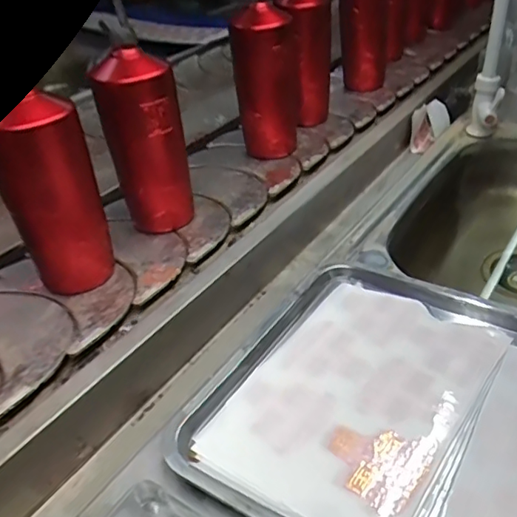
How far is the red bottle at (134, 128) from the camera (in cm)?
59.8
